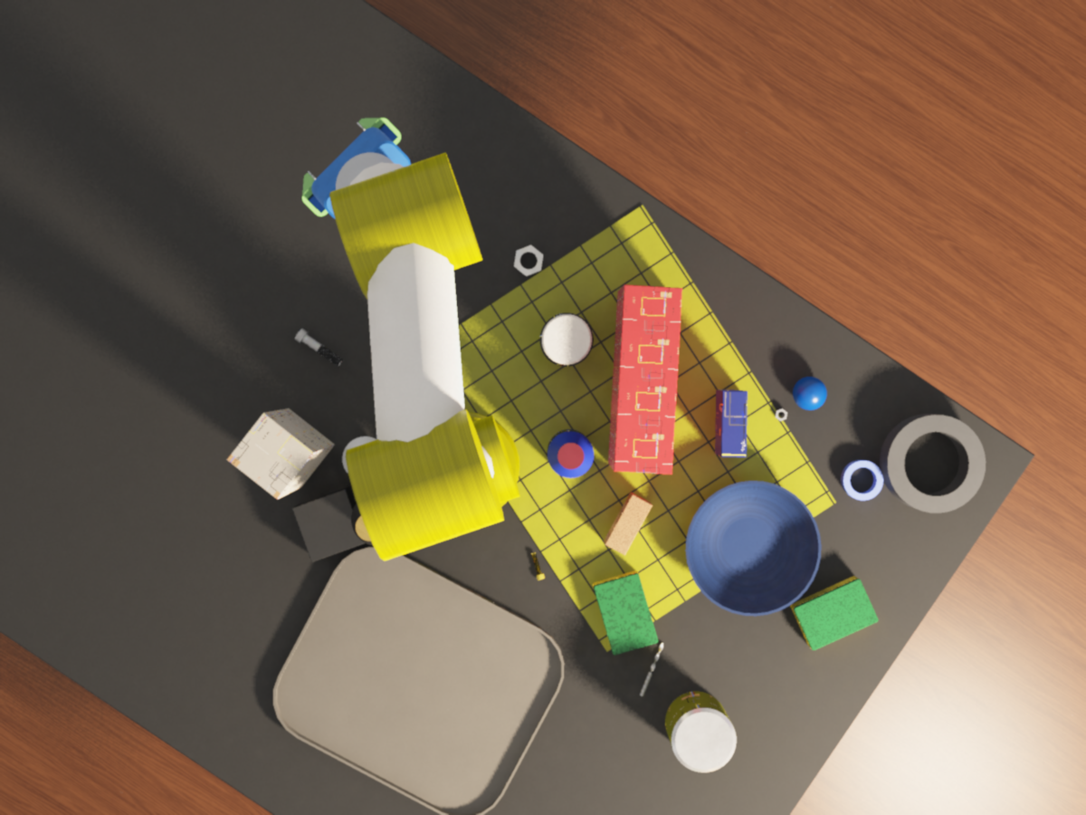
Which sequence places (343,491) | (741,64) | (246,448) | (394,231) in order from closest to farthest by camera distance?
(394,231) < (246,448) < (343,491) < (741,64)

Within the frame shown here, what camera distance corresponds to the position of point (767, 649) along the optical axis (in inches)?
82.68

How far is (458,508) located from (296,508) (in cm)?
67.5

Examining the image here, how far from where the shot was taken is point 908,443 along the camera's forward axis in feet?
6.71

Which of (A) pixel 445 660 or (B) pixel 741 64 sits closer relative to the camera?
(A) pixel 445 660

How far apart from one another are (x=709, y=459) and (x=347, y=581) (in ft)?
1.50

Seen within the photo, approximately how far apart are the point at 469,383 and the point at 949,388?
1.12 meters

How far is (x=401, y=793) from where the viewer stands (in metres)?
2.10

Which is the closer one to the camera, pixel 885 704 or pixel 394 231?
pixel 394 231

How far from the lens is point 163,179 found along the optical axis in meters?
2.09

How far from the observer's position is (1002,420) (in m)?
2.91

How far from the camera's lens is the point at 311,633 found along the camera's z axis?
2.10 metres

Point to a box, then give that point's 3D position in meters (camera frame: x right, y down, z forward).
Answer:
(328,523), at (-0.252, 0.136, 2.049)

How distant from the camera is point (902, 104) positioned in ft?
9.52

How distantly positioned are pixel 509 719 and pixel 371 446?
0.75 m

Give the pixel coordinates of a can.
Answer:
(700, 732)

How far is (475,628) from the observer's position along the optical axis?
2.10 metres

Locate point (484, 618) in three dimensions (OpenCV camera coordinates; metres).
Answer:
(-0.070, 0.253, 2.096)

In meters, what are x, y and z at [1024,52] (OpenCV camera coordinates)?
(0.799, -0.588, 2.898)
